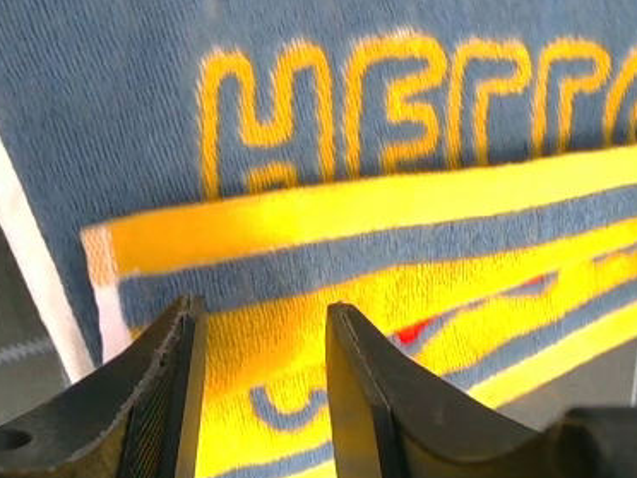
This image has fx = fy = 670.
need distance the spot at <519, 374> to the spot at <86, 408>
(in inches)
7.4
Identify the one closer to the camera: the spot at <547, 314> or the spot at <86, 408>.
spot at <86, 408>
Tell me the distance from the viewpoint to the spot at <208, 424>. (in inches)
7.2
The spot at <124, 88> — depth in inches?
5.9
